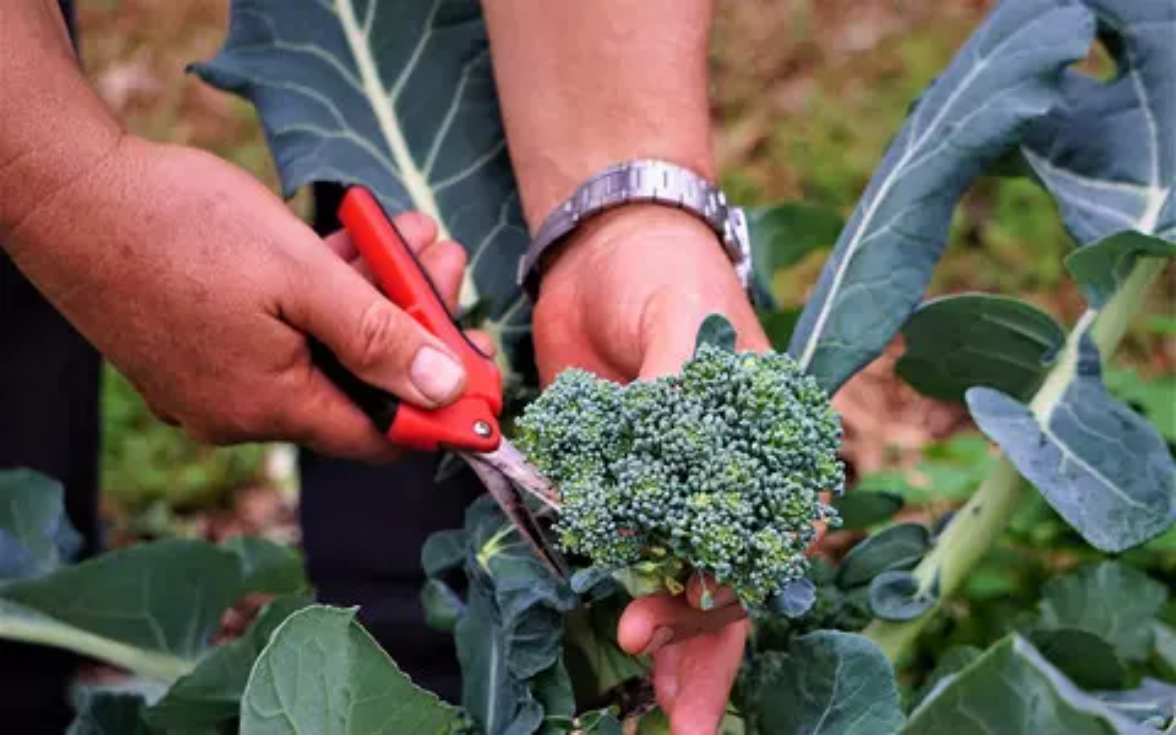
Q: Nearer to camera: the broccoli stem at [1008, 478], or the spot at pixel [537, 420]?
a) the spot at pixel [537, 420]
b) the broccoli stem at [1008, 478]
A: a
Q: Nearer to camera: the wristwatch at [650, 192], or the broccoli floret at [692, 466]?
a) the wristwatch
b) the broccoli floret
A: b
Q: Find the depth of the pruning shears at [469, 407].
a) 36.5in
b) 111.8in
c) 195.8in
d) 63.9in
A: a
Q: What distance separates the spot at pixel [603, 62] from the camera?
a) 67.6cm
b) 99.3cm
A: b
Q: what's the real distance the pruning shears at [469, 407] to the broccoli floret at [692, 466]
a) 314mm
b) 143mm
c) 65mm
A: b
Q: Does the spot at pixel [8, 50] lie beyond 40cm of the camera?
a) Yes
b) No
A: a
